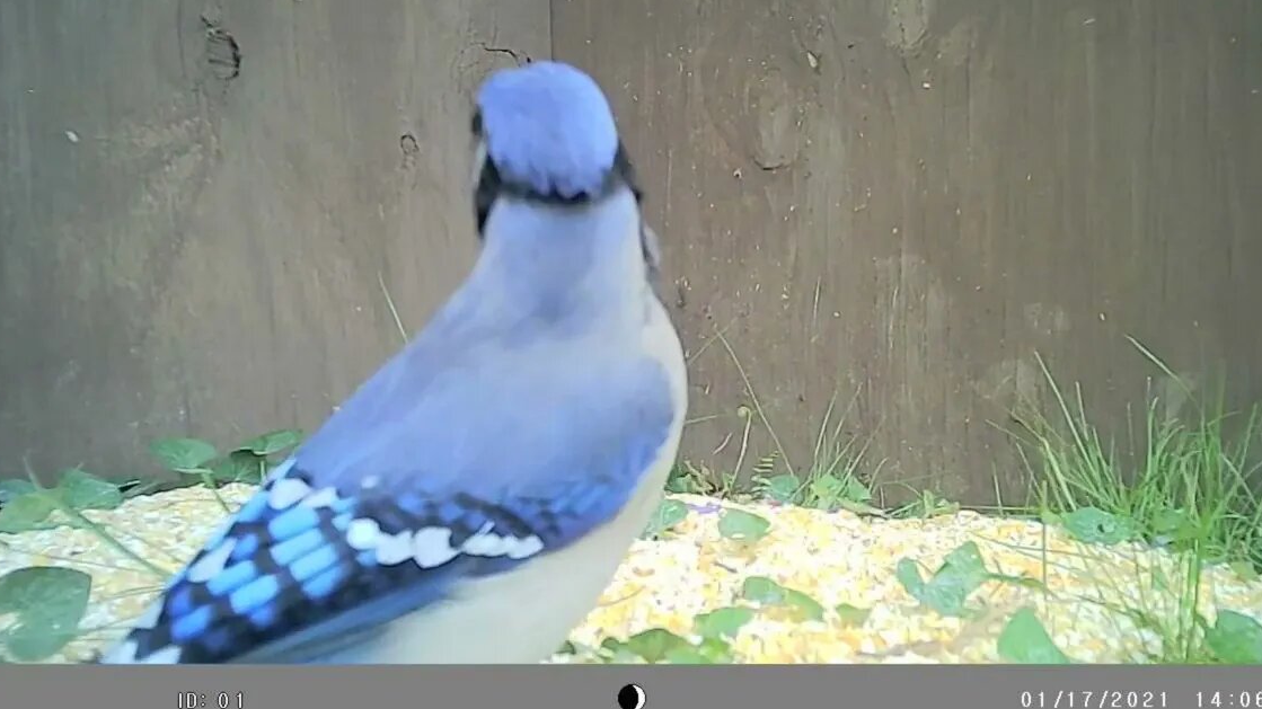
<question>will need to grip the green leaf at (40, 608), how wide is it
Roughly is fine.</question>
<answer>33 mm</answer>
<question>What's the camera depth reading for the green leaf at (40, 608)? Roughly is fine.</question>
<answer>470 mm</answer>
